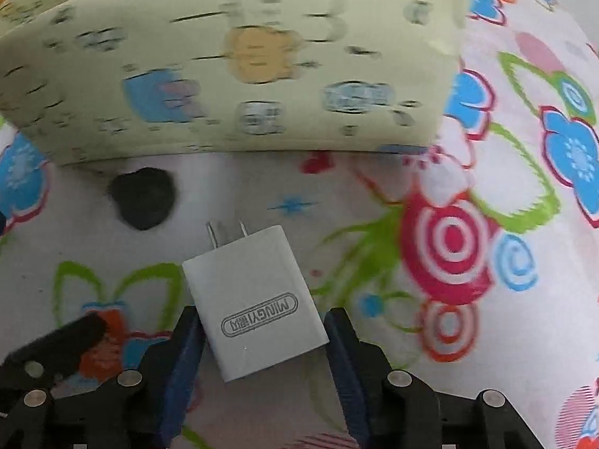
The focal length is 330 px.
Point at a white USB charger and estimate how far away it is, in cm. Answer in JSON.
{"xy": [256, 310], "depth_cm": 10.7}
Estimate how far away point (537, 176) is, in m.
0.129
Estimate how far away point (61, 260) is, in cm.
14.8
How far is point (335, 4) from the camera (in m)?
0.067
